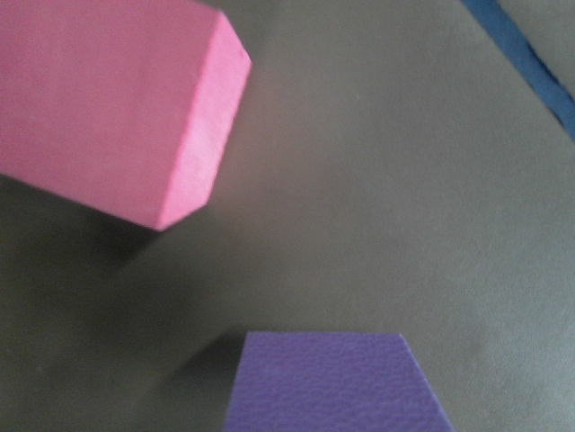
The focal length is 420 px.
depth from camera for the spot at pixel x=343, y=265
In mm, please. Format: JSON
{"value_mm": 178}
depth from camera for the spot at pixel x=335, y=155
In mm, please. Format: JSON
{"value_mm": 171}
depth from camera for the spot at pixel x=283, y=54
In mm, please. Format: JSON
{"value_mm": 166}
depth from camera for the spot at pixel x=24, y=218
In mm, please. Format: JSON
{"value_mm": 179}
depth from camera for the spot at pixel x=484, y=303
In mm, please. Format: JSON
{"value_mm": 180}
